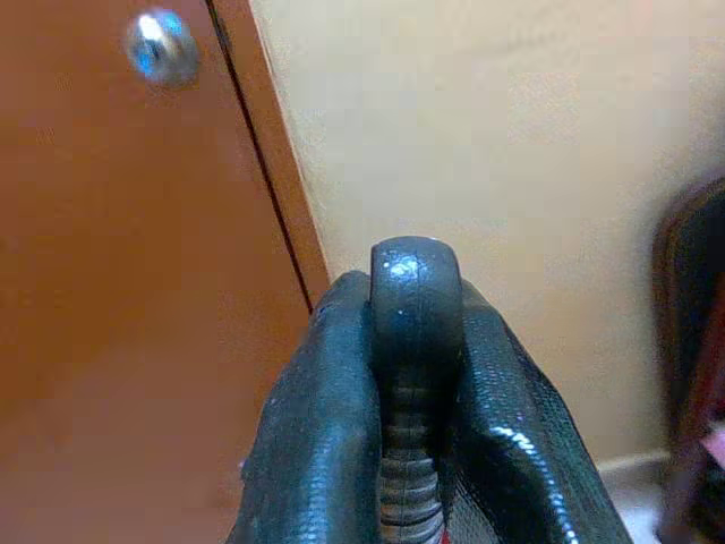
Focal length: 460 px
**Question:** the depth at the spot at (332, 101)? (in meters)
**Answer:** 0.496 meters.

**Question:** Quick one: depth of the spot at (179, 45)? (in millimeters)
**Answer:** 440 millimeters.

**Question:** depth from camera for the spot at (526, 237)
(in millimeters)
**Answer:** 586 millimeters.

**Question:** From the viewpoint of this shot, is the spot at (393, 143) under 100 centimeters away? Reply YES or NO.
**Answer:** YES.

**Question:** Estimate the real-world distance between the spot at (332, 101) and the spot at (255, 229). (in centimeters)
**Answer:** 17.8 centimeters.

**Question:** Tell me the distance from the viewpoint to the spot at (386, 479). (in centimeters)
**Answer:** 7.5 centimeters.

